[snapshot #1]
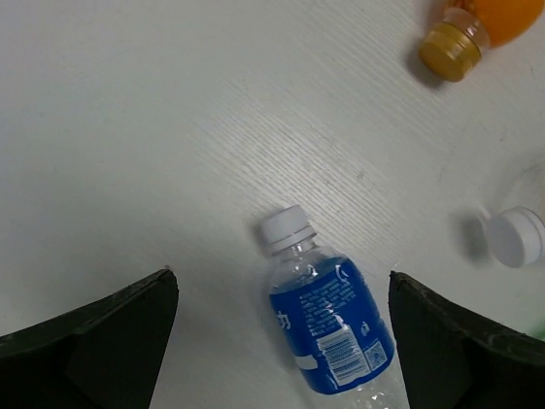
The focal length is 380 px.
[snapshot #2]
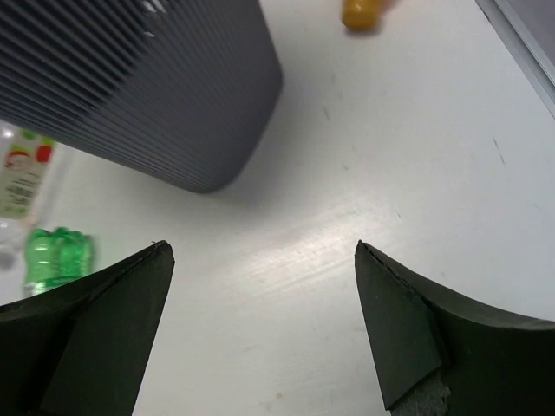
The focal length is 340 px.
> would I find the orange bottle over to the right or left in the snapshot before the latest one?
Right.
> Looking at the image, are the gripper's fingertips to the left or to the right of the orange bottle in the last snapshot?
Left.
